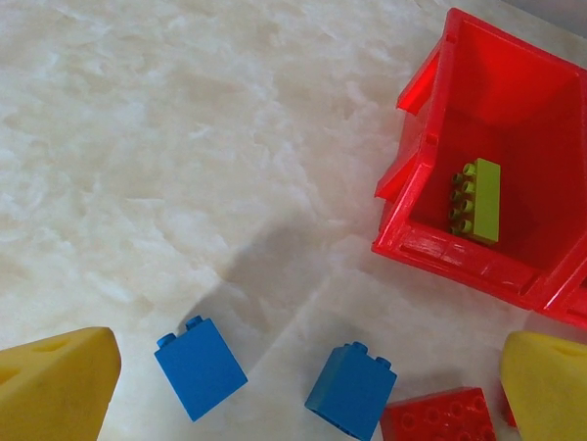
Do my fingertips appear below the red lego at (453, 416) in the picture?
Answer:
no
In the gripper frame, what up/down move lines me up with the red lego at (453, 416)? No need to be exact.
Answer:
134 mm down
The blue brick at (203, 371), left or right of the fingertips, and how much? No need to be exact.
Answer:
53 mm left
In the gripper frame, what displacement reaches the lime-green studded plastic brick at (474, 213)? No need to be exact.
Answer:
116 mm right / 49 mm down / 172 mm forward
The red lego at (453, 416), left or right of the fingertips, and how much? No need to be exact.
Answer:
84 mm right
